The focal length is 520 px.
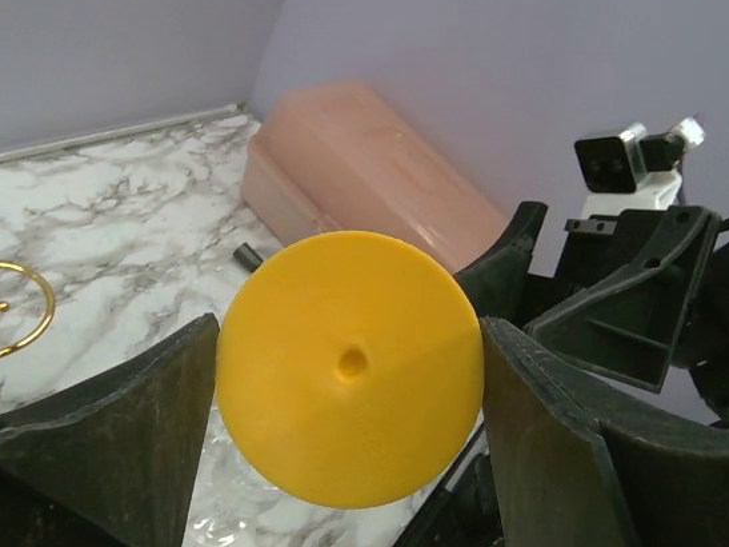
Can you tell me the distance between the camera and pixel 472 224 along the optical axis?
2.479 feet

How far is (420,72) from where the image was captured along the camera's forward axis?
0.818 metres

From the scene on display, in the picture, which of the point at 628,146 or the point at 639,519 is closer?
the point at 639,519

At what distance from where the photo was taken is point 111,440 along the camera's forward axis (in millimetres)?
86

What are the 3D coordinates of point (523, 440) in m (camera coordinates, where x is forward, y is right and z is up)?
(0.106, 0.032, -0.034)

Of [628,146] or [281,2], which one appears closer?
[628,146]

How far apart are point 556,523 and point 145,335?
643 mm

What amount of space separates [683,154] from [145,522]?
0.347 metres

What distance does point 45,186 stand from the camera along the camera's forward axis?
2.352ft

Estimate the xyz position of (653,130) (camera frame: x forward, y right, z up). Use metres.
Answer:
(0.667, 0.379, 0.188)

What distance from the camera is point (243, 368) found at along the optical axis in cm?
14.4

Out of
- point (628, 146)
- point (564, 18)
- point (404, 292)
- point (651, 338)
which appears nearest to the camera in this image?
point (404, 292)

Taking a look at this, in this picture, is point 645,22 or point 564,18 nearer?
point 645,22

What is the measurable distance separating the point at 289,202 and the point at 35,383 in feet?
1.294

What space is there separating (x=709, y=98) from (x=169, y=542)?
73.8cm

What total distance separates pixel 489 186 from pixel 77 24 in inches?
24.26

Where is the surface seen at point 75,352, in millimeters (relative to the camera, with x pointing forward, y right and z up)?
(602, -331, -91)

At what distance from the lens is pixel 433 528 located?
0.669 meters

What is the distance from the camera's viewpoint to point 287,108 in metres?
0.733

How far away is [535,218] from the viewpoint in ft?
1.177

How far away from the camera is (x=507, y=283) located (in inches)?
13.85

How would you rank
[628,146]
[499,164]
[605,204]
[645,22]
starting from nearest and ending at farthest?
[628,146] → [605,204] → [645,22] → [499,164]
